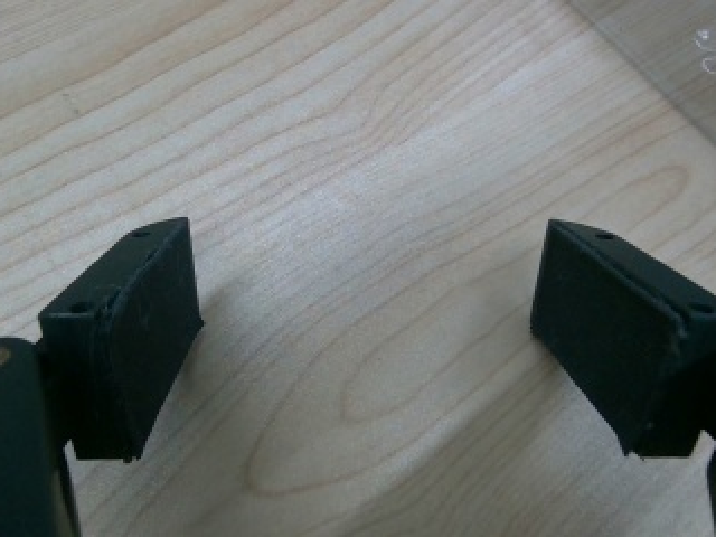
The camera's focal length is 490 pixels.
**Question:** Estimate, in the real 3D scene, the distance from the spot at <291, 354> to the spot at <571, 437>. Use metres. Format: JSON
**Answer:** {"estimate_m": 0.059}

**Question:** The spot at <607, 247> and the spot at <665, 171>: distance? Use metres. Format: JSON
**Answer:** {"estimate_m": 0.066}

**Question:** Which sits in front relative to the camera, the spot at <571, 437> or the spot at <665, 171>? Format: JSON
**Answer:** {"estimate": "spot at <571, 437>"}

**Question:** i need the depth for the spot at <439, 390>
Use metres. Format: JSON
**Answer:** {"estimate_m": 0.100}

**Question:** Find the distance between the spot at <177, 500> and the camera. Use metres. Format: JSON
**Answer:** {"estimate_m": 0.088}

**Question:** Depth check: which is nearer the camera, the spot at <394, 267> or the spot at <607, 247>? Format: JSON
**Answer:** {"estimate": "spot at <607, 247>"}

